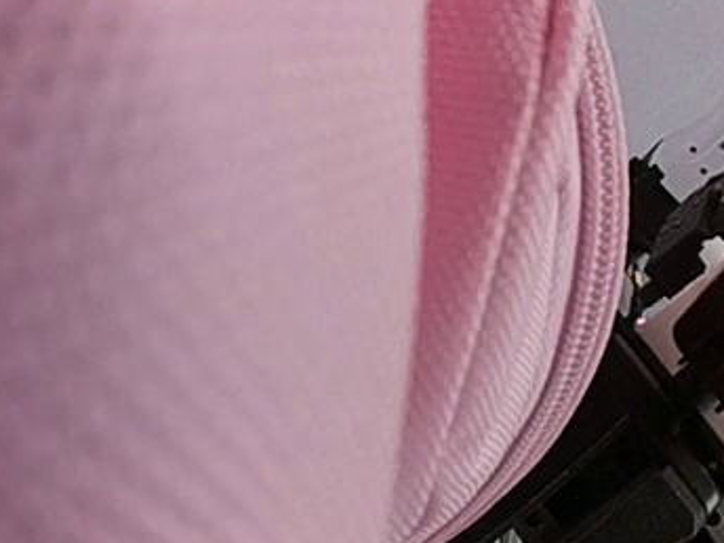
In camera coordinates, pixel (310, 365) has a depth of 6.1 cm.
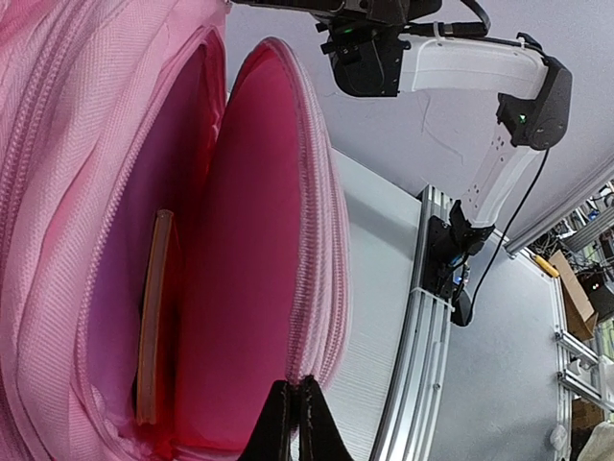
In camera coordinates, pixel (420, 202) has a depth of 74.3 cm.
